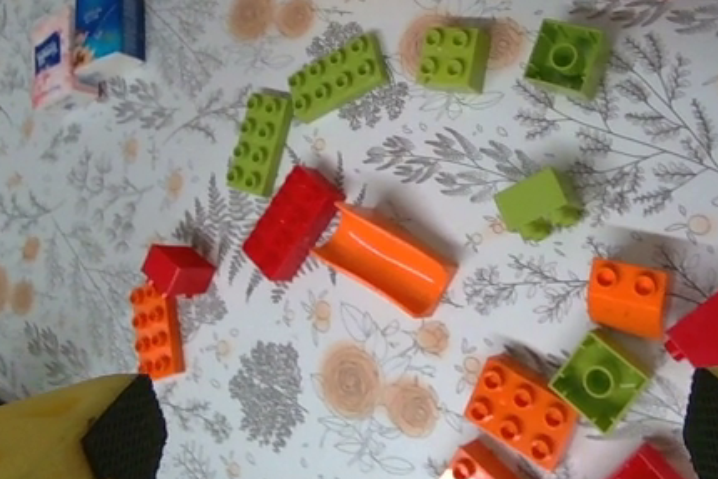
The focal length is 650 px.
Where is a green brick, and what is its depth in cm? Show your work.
Position in the image: (600, 379)
Edges: (577, 410), (622, 354)
Apparent size = sqrt((622 - 577)**2 + (410 - 354)**2) = 72 px
Physical size ~ 3.1 cm
Depth = focal length * physical size / apparent size = 650 * 3.1 / 72 = 28.0 cm
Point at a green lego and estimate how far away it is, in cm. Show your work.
Position in the image: (570, 54)
Edges: (533, 46), (603, 70)
Apparent size = sqrt((603 - 533)**2 + (70 - 46)**2) = 74 px
Physical size ~ 3.5 cm
Depth = focal length * physical size / apparent size = 650 * 3.5 / 74 = 30.7 cm
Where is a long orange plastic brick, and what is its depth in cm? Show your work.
Position in the image: (515, 404)
Edges: (477, 381), (569, 439)
Apparent size = sqrt((569 - 477)**2 + (439 - 381)**2) = 109 px
Physical size ~ 4.7 cm
Depth = focal length * physical size / apparent size = 650 * 4.7 / 109 = 28.0 cm
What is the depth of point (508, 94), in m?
0.35
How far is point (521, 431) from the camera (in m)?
0.29
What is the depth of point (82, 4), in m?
0.50
